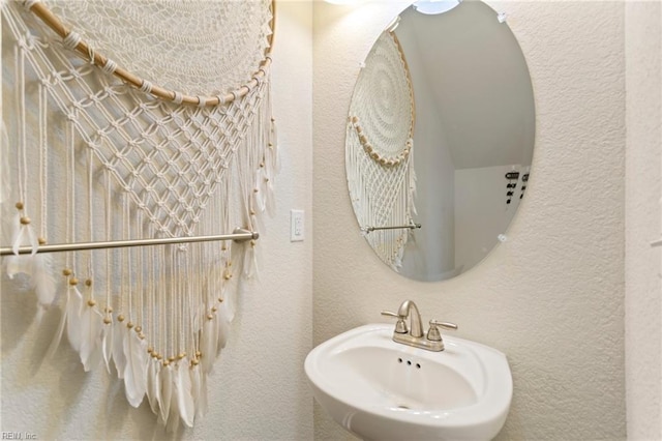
What would a ruler say the feather tassel at <134, 368> is, lengthwise (inches)?
=> 5.3 in
please estimate depth for the chrome faucet at <417, 328>
(Unit: inches)
=> 35.0 in
distance from the feather tassel at <134, 368> to the chrome faucet at <417, 328> (inches)?
=> 22.8 in
How far should the jaws open to grab the feather tassel at <134, 368> (inches)?
=> 1.5 in
